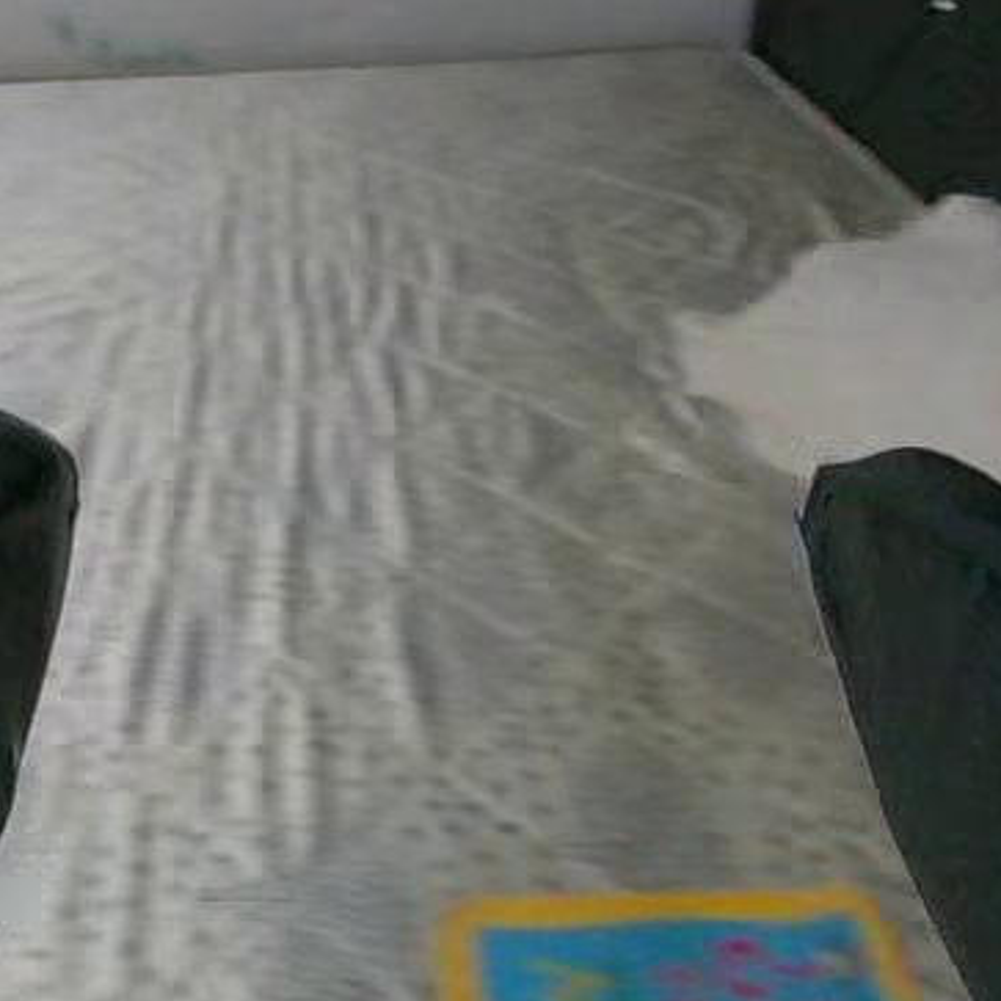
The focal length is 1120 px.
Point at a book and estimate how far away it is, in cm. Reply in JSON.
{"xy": [682, 999], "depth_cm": 44.8}
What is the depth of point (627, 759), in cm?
54.7
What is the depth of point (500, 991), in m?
0.452
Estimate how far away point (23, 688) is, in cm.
9.1
